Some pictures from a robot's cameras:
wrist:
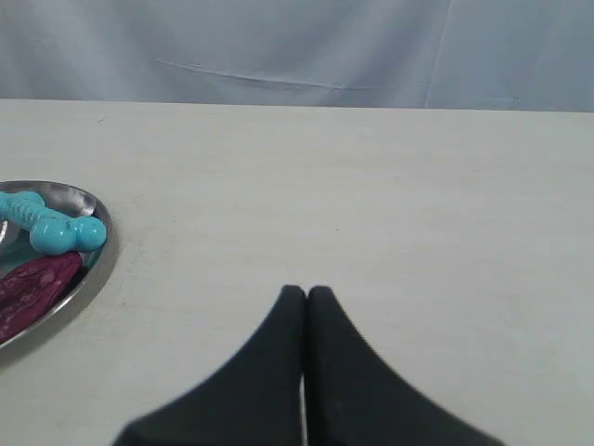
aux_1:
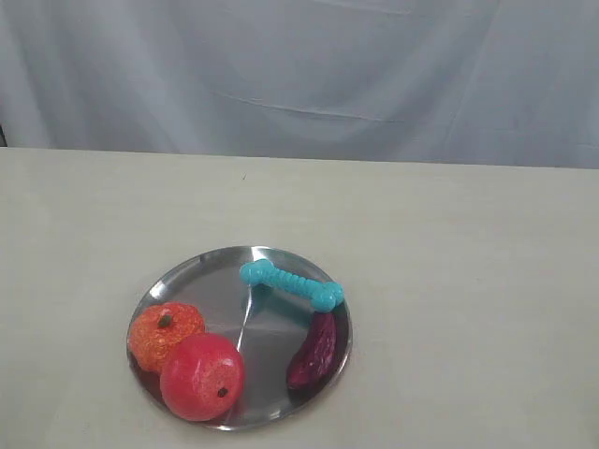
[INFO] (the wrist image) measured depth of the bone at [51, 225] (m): 0.378
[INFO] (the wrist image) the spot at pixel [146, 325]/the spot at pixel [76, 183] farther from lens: spot at pixel [76, 183]
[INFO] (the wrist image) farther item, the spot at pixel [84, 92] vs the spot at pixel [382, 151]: spot at pixel [84, 92]
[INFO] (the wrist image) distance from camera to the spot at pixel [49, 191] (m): 0.468
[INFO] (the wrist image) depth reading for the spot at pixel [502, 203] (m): 0.465
